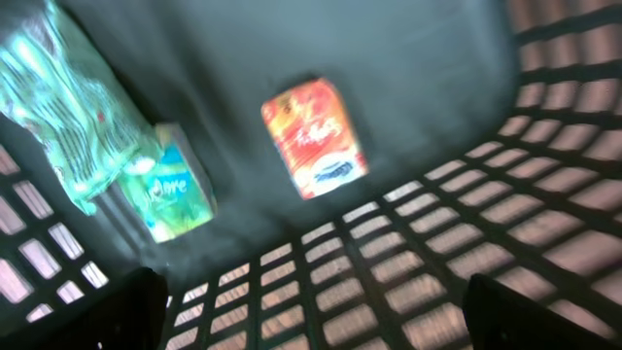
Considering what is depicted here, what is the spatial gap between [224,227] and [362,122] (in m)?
0.141

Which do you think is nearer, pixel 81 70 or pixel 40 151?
pixel 81 70

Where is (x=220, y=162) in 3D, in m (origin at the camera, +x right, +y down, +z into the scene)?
(-0.072, -0.010, 0.246)

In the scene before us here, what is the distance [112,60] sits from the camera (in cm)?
21.9

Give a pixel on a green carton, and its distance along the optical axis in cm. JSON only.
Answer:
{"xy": [180, 192], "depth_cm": 22.0}

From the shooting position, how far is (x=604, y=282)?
0.119 metres

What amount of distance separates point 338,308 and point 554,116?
7.42 inches

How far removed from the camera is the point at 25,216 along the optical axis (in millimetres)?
206

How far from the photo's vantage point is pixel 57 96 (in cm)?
19.9

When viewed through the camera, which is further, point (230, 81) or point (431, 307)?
point (230, 81)

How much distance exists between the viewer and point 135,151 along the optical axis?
19.7cm

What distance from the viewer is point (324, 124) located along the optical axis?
21.8 centimetres

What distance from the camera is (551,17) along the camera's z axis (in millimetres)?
199

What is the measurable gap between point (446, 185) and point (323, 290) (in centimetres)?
11.2

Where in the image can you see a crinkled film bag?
(63, 102)

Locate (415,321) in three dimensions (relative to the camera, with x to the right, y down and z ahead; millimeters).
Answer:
(47, 66, 142)

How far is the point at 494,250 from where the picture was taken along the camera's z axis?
0.155 m

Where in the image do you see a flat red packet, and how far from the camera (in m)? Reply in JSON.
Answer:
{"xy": [314, 136], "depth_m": 0.219}

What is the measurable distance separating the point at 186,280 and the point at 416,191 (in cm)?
19.8

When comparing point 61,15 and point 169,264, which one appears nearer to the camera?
point 61,15
